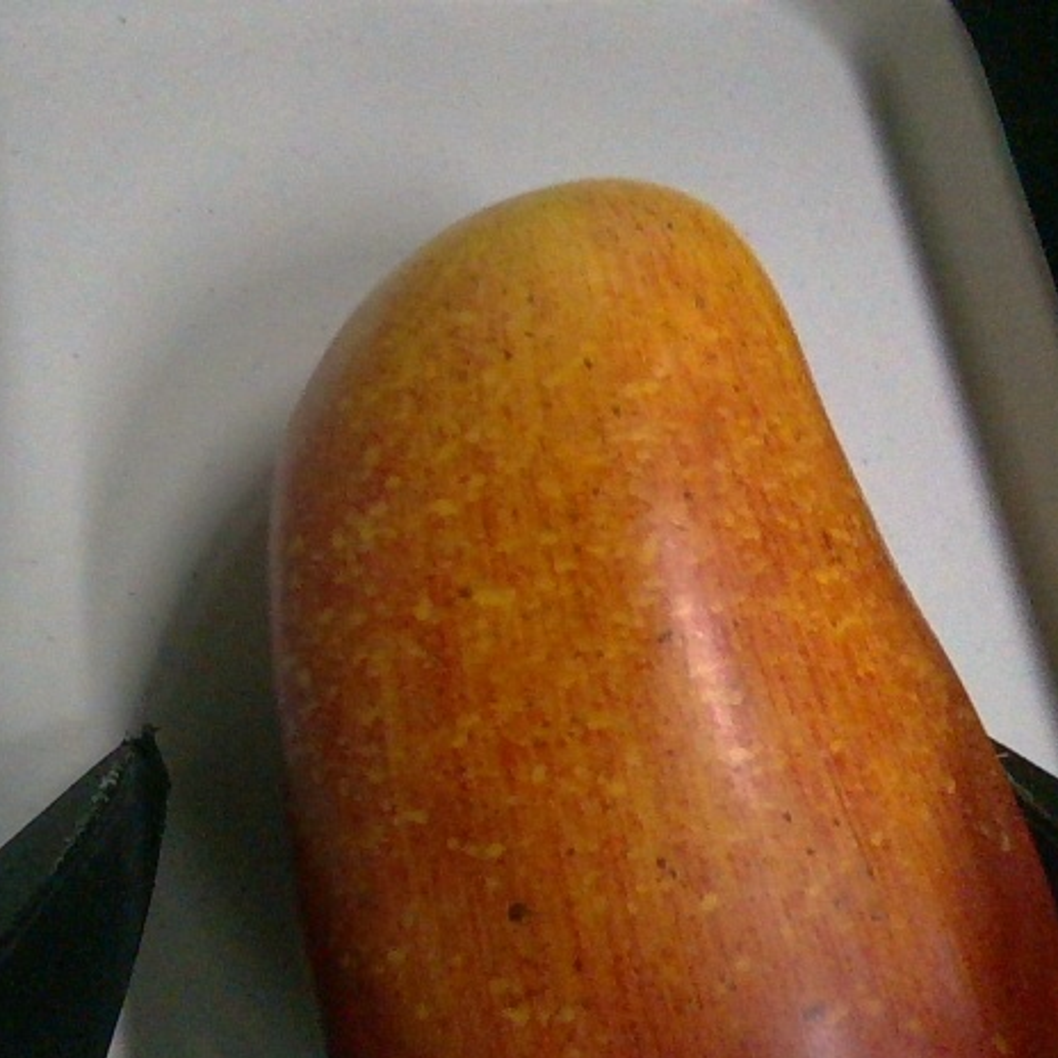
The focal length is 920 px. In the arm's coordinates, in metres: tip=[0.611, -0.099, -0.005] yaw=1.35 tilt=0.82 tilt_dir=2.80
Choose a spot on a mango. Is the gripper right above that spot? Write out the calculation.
Mango: at (662, 687)
Where the gripper would land: (534, 774)
Offset right in the image ~ 0.000 m
Offset up in the image ~ 0.003 m
Image right, in the arm's axes = (cos(yaw), sin(yaw)) = (cos(1.35), sin(1.35)) = (0.219, 0.976)
Image up, in the arm's axes = (-sin(yaw), cos(yaw)) = (-0.976, 0.219)
Move = offset right * image right + offset up * image up = 0.000 * (0.219, 0.976) + 0.003 * (-0.976, 0.219) = (-0.003, 0.001) m
New position = tip + move = (0.611, -0.099) + (-0.003, 0.001) = (0.608, -0.098) m
Distance to move = sqrt((-0.003)**2 + 0.001**2) = 0.003 m
Lined up (within 0.02 m)? 0.003 < 0.02, so yes
